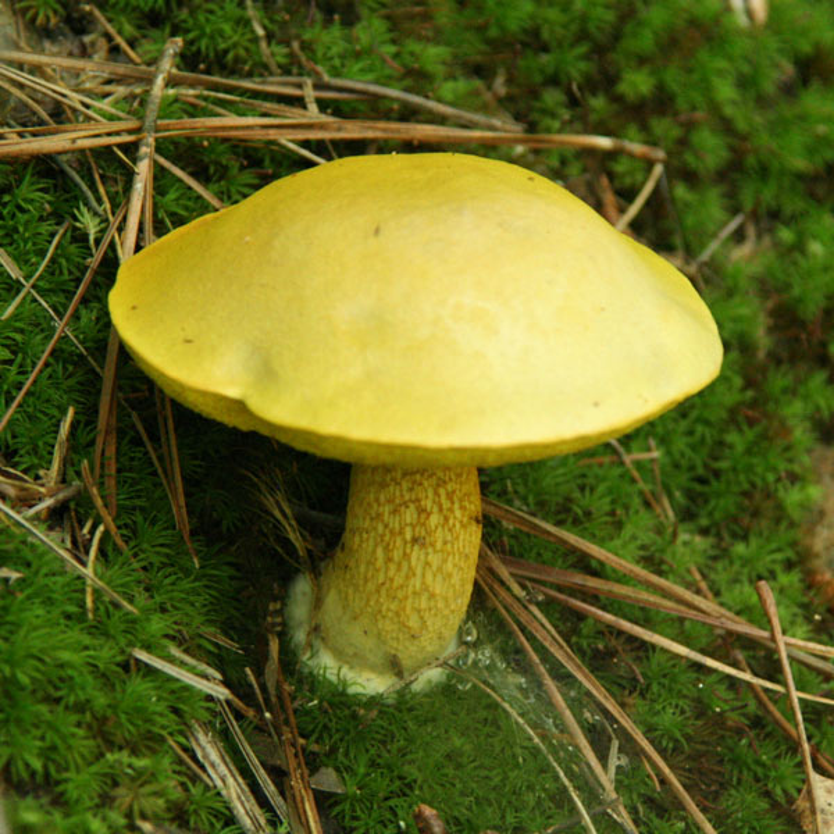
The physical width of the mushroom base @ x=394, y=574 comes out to 2.2 cm.
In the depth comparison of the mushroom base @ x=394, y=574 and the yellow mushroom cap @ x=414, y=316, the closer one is the yellow mushroom cap.
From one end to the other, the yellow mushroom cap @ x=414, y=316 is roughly 7.8 cm.
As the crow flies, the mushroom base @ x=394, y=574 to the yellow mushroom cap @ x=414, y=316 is 5.0 cm.
